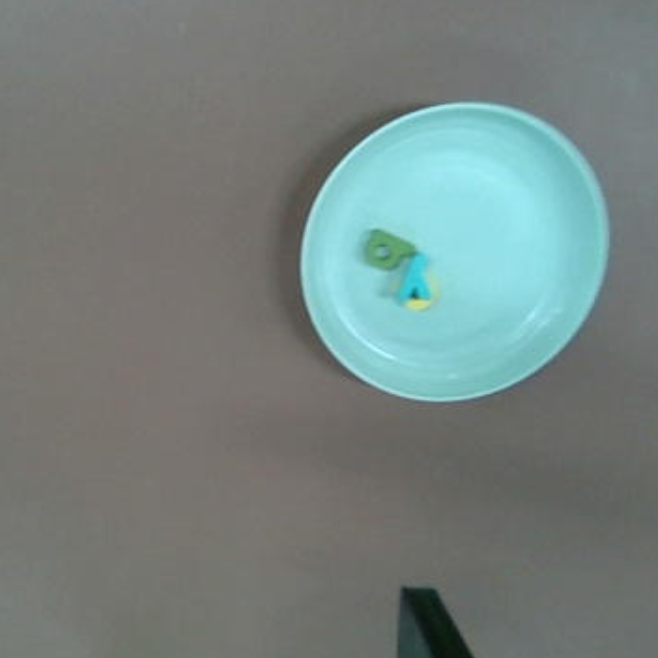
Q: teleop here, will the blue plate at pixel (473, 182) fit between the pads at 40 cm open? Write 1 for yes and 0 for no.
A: 1
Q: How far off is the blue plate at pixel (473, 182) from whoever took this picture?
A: 47.5 cm
